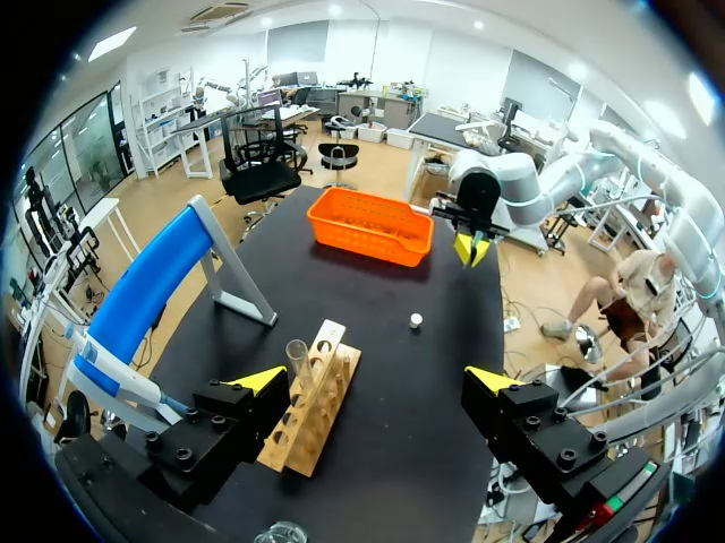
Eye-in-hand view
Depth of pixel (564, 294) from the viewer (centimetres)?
170.6 centimetres

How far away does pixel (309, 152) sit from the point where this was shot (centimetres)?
279.7 centimetres

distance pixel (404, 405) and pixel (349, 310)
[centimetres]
21.7 centimetres

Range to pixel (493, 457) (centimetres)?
31.3 centimetres

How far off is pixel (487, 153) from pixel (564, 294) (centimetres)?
142.8 centimetres

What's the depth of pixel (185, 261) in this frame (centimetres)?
24.2 centimetres

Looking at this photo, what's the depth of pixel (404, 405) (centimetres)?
37.6 centimetres

